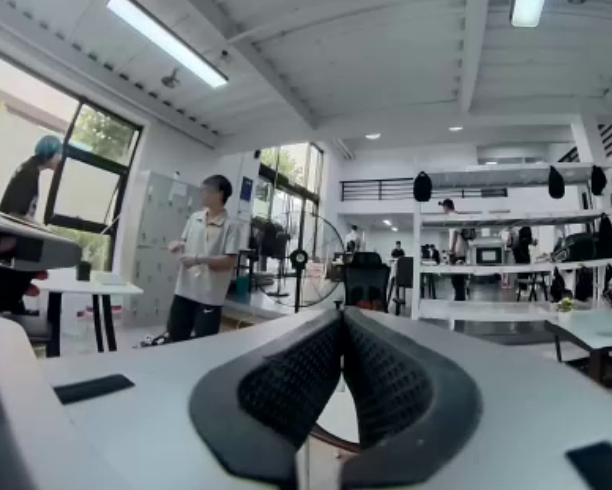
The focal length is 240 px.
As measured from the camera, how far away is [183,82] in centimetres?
244.5

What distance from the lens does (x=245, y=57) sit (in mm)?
1785

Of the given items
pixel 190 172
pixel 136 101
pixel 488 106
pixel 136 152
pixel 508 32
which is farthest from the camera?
pixel 190 172

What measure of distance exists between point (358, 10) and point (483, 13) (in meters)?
0.97

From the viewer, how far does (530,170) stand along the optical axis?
149.2 centimetres

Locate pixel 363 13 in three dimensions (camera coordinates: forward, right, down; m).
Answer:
(1.280, 0.399, -1.798)

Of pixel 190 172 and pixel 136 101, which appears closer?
pixel 136 101

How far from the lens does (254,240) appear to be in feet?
17.16

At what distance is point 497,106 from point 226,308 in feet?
15.12

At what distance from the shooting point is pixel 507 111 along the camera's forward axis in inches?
73.55

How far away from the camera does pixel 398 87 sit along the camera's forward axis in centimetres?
214.4

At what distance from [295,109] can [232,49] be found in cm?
109.1

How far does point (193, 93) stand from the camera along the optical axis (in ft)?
8.82

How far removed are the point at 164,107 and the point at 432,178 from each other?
375.5 centimetres

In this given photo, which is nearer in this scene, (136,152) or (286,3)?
(286,3)

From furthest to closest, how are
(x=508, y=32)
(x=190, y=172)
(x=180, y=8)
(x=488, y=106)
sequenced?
(x=190, y=172) → (x=488, y=106) → (x=180, y=8) → (x=508, y=32)

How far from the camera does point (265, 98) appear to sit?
105.82 inches

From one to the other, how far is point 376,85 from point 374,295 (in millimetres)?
2350

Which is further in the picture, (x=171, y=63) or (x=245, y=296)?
(x=245, y=296)

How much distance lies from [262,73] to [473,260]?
2.76 m

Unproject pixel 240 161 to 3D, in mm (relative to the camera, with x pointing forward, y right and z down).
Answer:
(4623, -1365, -1638)

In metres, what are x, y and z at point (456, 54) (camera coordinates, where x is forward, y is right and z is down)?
(1.477, 1.380, -1.727)

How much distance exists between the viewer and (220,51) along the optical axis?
6.164 ft
